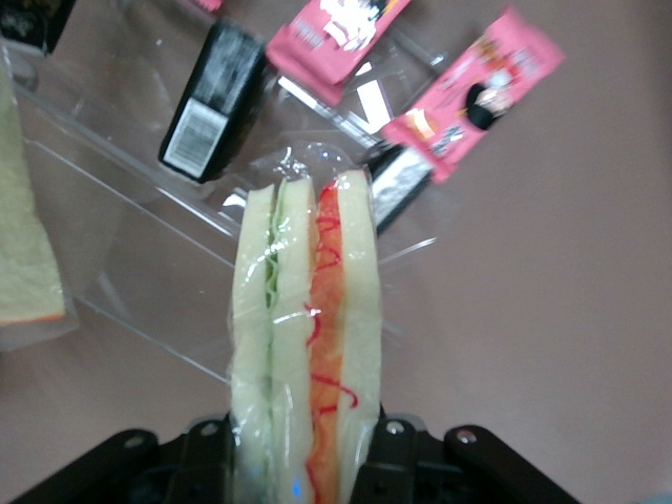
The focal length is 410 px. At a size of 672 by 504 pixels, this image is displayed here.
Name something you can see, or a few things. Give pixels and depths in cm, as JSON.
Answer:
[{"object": "sandwich", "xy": [305, 315], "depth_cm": 12.5}]

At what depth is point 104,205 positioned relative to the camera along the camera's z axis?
1.111 ft

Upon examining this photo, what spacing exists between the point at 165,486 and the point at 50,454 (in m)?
0.43

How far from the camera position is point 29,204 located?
181 mm

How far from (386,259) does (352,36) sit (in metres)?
0.18

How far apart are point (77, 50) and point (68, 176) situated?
0.10m

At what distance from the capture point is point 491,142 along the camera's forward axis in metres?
0.34

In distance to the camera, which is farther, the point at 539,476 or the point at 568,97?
the point at 568,97

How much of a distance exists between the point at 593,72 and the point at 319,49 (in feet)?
0.76

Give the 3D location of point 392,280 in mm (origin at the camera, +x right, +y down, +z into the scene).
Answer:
(46, 25, 363)

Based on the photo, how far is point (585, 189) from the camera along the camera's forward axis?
351 millimetres

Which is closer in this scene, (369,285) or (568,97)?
(369,285)

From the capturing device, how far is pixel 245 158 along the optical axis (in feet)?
1.09

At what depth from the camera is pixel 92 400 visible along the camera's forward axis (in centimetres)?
38.2

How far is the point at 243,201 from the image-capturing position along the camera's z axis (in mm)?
341

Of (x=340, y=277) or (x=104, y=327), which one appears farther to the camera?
(x=104, y=327)

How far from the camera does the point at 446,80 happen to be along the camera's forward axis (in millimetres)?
264

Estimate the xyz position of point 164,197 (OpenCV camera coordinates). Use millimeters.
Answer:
(-148, -46, 339)
